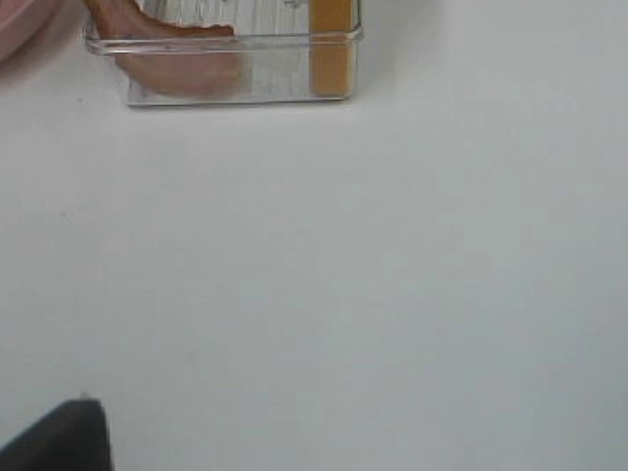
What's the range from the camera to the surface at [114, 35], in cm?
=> It's 43.1 cm away.
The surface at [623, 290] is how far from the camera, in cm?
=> Roughly 38.1 cm from the viewpoint.
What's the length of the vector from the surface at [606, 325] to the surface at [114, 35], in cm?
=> Estimated: 26.8 cm.
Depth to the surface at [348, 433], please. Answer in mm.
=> About 353 mm.
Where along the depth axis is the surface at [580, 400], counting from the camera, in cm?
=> I'd say 35.3 cm.
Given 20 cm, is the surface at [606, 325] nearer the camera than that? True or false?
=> false
